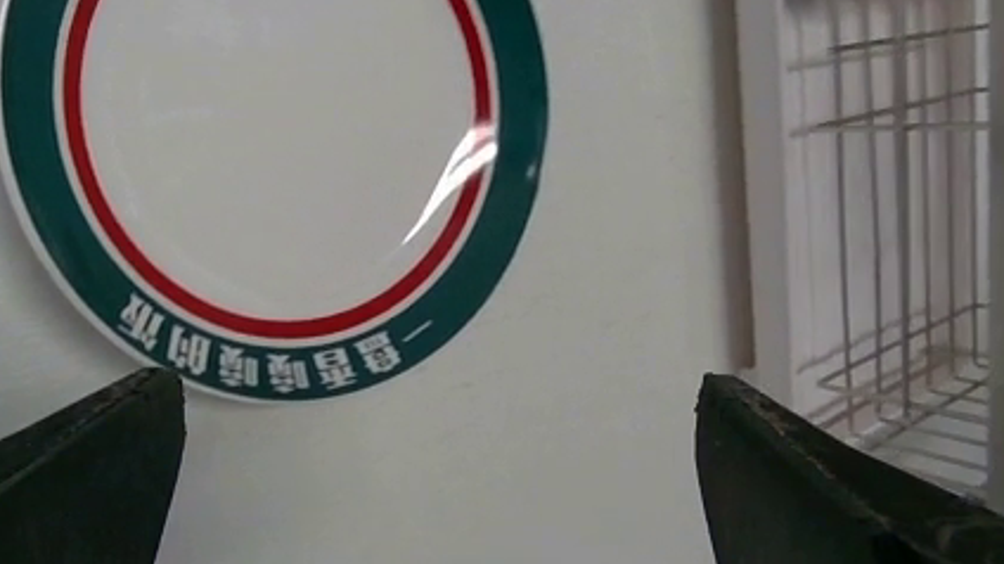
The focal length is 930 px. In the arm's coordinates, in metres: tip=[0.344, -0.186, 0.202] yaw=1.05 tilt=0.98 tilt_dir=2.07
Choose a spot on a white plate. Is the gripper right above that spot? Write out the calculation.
White plate: at (273, 112)
Where the gripper would land: (119, 300)
Offset right in the image: about 0.055 m
Offset up in the image: about 0.059 m
Image right, in the arm's axes = (cos(yaw), sin(yaw)) = (cos(1.05), sin(1.05)) = (0.498, 0.867)
Image up, in the arm's axes = (-sin(yaw), cos(yaw)) = (-0.867, 0.498)
Move = offset right * image right + offset up * image up = 0.055 * (0.498, 0.867) + 0.059 * (-0.867, 0.498) = (-0.024, 0.077) m
New position = tip + move = (0.344, -0.186) + (-0.024, 0.077) = (0.320, -0.109) m
Length of the move = sqrt((-0.024)^2 + 0.077^2) = 0.081 m
Lined up (within 0.02 m)? 0.081 >= 0.02, so no
